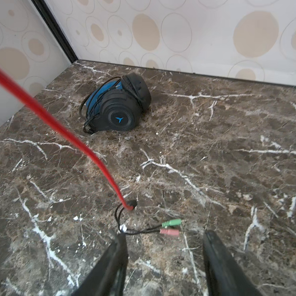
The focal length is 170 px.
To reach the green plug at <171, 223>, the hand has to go right.
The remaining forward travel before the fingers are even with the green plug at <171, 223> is 0.15 m.
